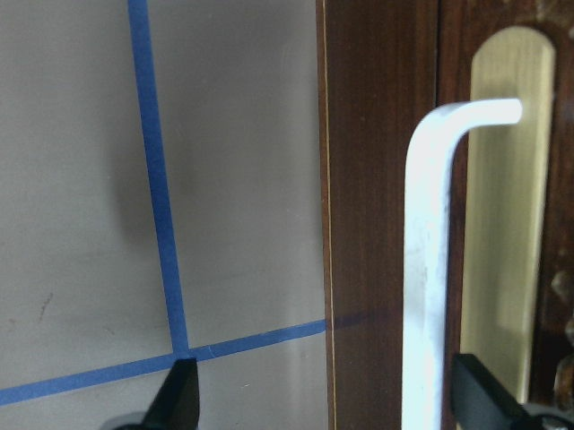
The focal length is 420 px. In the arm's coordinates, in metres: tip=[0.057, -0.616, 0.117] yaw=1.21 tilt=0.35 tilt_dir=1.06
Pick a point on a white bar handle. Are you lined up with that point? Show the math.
White bar handle: pixel (441, 129)
Where the gripper would land: (246, 277)
Gap right in the image ≈ 0.023 m
Gap up in the image ≈ 0.087 m
Image right, in the arm's axes = (cos(yaw), sin(yaw)) = (cos(1.21), sin(1.21)) = (0.353, 0.936)
Image up, in the arm's axes = (-sin(yaw), cos(yaw)) = (-0.936, 0.353)
Move = gap right × image right + gap up × image up = 0.023 × (0.353, 0.936) + 0.087 × (-0.936, 0.353) = (-0.073, 0.052) m
Goal = tip + move = (0.057, -0.616) + (-0.073, 0.052) = (-0.016, -0.564) m
Length of the move = √((-0.073)² + 0.052²) = 0.090 m
Lined up (within 0.02 m)? 0.090 ≥ 0.02, so no
